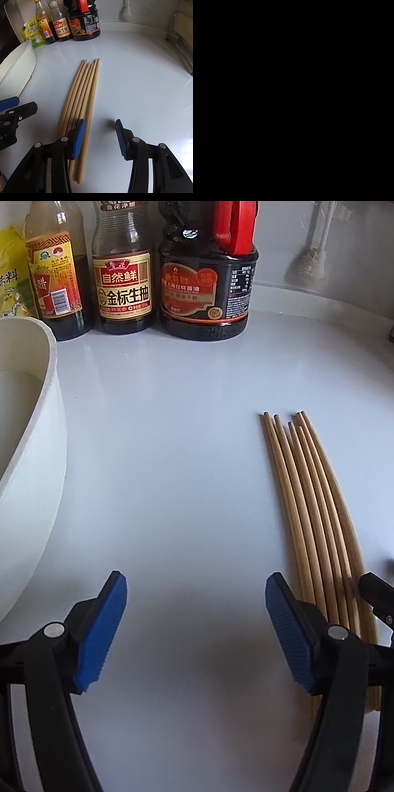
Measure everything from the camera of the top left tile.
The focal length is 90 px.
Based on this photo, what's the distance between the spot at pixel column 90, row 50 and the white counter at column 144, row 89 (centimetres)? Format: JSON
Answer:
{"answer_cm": 17.0}
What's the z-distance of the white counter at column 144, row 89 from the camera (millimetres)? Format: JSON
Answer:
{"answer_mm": 146}
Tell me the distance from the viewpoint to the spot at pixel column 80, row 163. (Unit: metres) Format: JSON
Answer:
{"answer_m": 0.100}
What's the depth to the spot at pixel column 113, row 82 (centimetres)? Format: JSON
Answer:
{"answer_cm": 16.1}
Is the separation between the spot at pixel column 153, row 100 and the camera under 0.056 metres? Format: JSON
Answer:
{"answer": false}
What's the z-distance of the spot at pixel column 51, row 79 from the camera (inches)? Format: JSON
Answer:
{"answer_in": 7.5}
